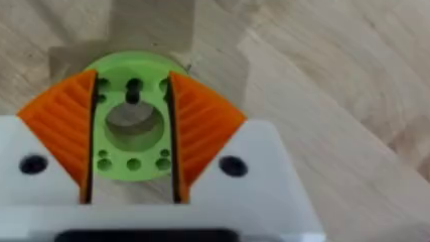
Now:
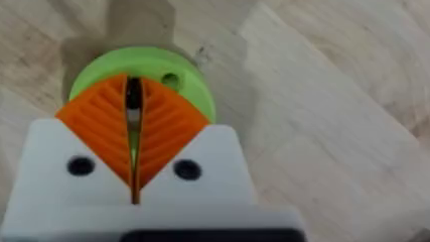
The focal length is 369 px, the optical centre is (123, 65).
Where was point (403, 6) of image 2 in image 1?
[371, 26]
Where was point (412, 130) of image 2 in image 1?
[389, 144]
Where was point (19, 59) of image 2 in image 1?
[21, 76]
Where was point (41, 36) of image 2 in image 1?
[42, 54]
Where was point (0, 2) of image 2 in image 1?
[5, 22]
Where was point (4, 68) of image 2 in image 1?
[7, 83]
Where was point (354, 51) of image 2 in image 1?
[330, 68]
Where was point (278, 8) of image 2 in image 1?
[258, 28]
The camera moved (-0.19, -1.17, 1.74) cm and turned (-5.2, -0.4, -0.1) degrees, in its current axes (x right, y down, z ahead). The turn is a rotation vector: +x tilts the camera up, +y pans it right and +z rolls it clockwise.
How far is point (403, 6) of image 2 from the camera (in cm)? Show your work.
Match in image 1: (371, 26)
Lens distortion: small
Without the rotation = (371, 26) rotated by (5.2, 0.4, 0.1) degrees = (378, -8)
Shift in x = 378 − 403 = -25 px
Pixels from centre = 378 − 123 = 255 px
Depth = (focal length × move right − pixels from centre × move ahead) / shift = (369 × (-0.19) − 255 × 1.74) / (-25) = (-70.11 − 443.7) / (-25) = -513.81 / (-25) = 20.6 cm
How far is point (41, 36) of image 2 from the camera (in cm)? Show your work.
Match in image 1: (42, 54)
Lens distortion: small
Without the rotation = (42, 54) rotated by (5.2, 0.4, 0.1) degrees = (44, 20)
Shift in y = 20 − 36 = -16 px
Pixels from centre = 20 − 65 = -45 px
Depth = (focal length × move down − pixels from centre × move ahead) / shift = (369 × (-1.17) − (-45) × 1.74) / (-16) = (-431.73 − (-78.3)) / (-16) = -353.43 / (-16) = 22.1 cm
